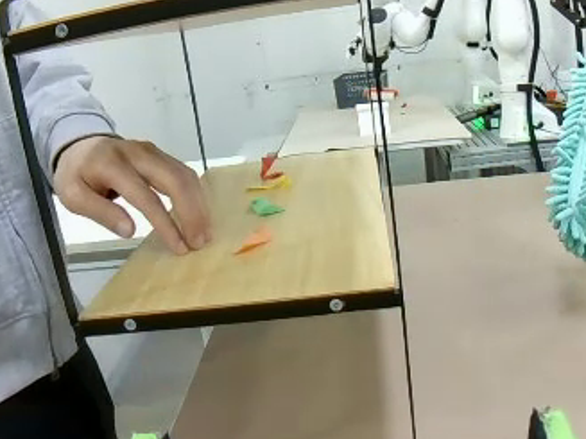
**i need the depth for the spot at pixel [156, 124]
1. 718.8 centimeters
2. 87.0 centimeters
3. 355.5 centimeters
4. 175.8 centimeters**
3.

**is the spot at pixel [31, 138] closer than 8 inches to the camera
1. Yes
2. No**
2.

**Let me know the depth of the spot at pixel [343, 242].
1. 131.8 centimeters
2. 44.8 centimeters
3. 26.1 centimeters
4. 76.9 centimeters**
2.

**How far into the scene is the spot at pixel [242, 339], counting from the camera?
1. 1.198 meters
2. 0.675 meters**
2.

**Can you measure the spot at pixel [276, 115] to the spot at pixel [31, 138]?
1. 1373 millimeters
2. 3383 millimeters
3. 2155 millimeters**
2.

